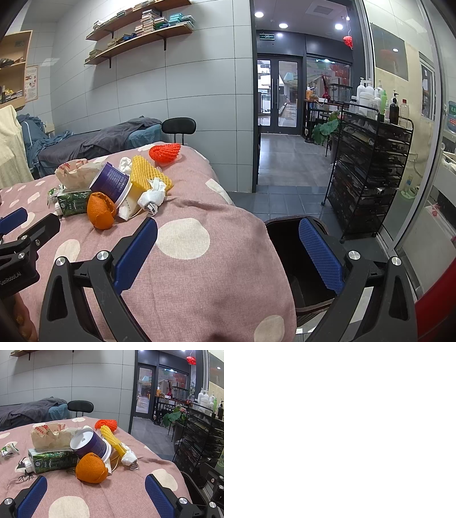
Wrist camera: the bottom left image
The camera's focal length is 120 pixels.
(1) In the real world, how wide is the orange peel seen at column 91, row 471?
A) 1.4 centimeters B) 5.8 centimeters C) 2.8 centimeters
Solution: B) 5.8 centimeters
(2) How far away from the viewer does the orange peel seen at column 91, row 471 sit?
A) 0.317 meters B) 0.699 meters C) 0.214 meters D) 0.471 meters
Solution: C) 0.214 meters
